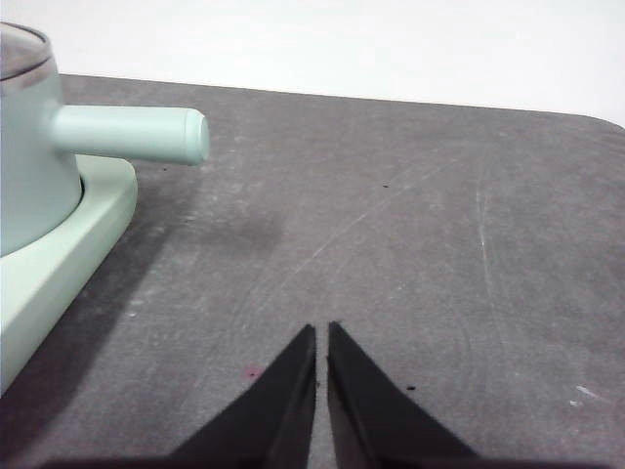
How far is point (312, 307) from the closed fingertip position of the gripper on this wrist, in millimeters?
177

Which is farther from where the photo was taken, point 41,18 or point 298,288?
point 41,18

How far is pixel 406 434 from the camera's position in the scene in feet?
0.233

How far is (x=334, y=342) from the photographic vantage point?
107 millimetres

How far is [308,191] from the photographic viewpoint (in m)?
0.432

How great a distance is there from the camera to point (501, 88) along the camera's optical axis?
0.670 metres

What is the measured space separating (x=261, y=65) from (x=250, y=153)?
9.35 inches

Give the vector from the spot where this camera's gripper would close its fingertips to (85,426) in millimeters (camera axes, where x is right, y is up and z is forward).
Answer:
(-117, -66, 95)

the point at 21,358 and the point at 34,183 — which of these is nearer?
the point at 21,358

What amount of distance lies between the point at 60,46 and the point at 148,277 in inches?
21.05

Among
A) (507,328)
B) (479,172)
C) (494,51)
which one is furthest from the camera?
(494,51)

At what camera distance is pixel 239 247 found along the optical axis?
13.70 inches

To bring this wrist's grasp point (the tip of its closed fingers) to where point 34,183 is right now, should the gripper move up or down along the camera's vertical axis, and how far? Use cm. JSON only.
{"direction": "up", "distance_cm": 5.7}

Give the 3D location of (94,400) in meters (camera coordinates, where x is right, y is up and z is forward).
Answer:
(-0.118, -0.087, 0.231)

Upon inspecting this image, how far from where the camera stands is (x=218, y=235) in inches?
14.10

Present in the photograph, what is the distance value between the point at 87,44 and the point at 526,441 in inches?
28.77

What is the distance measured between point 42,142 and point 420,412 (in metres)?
0.241

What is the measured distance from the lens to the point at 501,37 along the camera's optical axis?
0.631 m

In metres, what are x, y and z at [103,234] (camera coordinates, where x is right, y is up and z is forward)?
(-0.136, 0.000, 0.276)

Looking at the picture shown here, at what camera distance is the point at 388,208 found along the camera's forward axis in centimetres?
41.4

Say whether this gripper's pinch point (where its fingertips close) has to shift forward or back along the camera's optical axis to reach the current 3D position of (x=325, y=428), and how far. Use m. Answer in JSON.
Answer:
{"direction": "forward", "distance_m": 0.105}

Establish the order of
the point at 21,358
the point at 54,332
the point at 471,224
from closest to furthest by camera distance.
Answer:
1. the point at 21,358
2. the point at 54,332
3. the point at 471,224

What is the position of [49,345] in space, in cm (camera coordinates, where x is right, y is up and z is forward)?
(-15.7, -6.5, 25.6)

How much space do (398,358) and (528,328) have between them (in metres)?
0.097

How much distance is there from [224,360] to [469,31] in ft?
1.911

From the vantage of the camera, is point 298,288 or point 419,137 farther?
point 419,137

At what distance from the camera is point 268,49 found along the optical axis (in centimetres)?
65.1
